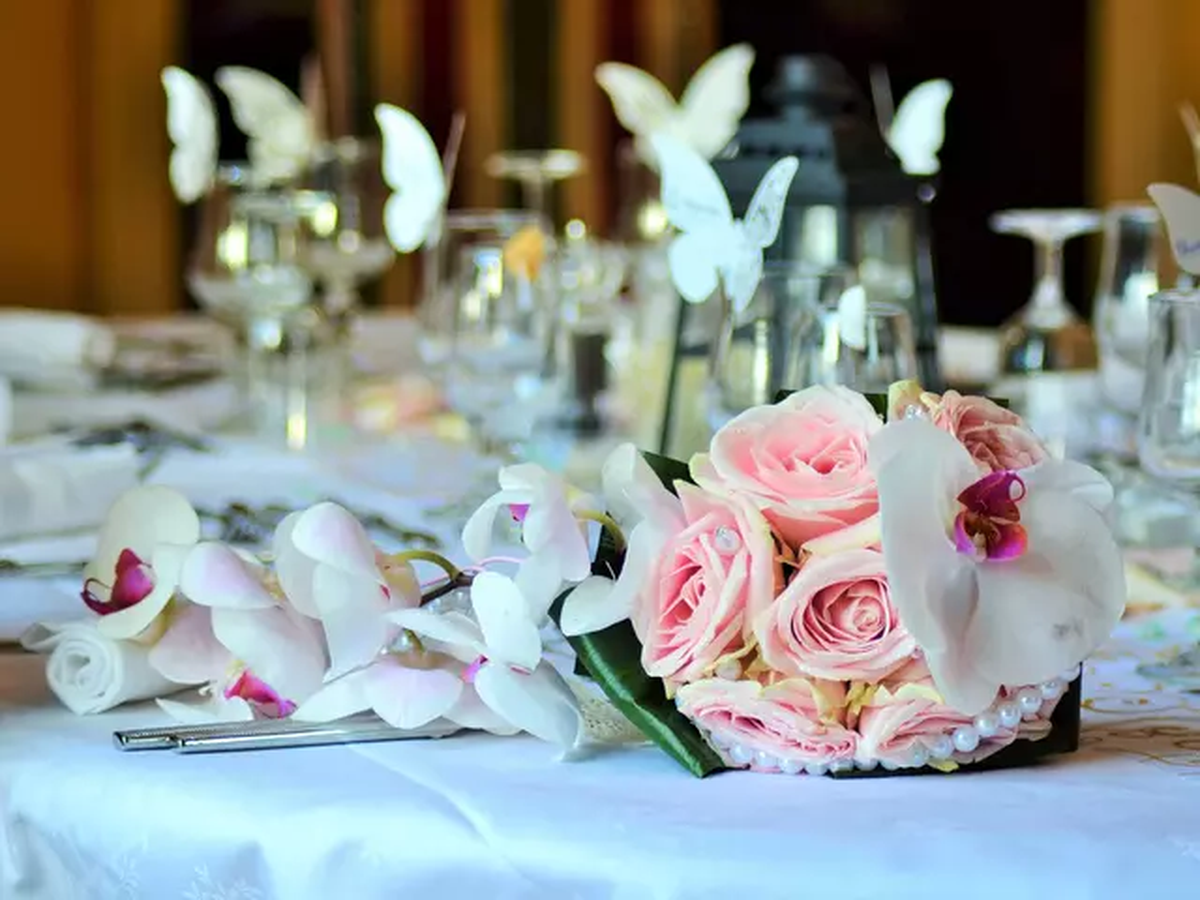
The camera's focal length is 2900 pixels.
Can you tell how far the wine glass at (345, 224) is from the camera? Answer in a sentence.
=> That's 235.6 centimetres.
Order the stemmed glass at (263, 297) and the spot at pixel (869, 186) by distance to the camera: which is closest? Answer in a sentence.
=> It's the spot at pixel (869, 186).
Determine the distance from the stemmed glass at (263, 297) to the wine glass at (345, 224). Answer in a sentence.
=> It's about 30.4 centimetres.
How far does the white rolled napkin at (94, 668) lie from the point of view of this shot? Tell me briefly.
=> Roughly 123.8 centimetres from the viewpoint.
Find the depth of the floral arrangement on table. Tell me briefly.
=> 116.6 centimetres.
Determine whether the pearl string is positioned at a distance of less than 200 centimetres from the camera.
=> yes
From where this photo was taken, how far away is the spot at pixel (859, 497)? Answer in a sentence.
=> It's about 115.1 centimetres away.
